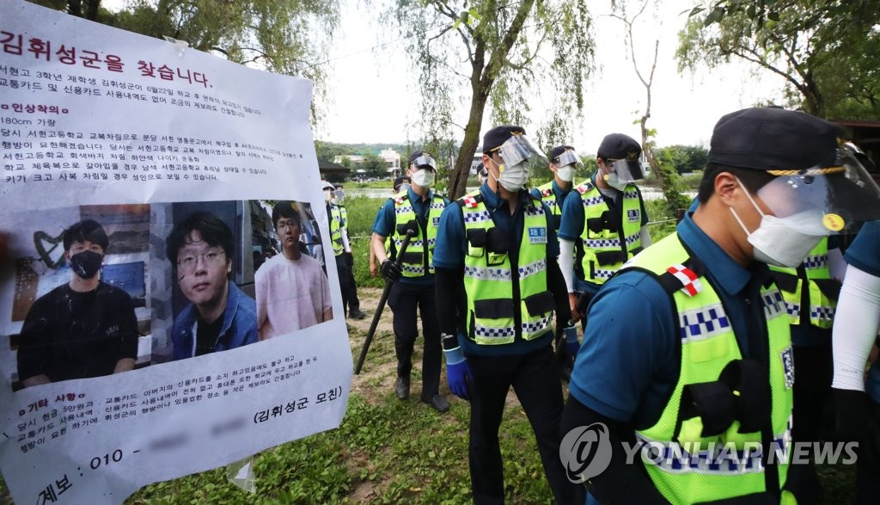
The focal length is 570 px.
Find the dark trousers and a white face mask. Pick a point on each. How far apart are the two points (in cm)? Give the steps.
Dark trousers: at (809, 413), depth ≈ 163.7 cm
White face mask: at (783, 236), depth ≈ 83.1 cm
Gap in the image plane ≈ 74.8 cm
Depth gap = 163.7 − 83.1 = 80.6 cm
Distance = √(gap in the image plane² + depth gap²) = √(74.8² + 80.6²) = 110.0 cm
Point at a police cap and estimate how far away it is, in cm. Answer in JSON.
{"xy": [773, 140], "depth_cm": 79.9}
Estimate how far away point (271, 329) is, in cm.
86.5
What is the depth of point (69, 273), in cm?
70.0
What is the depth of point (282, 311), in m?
0.885
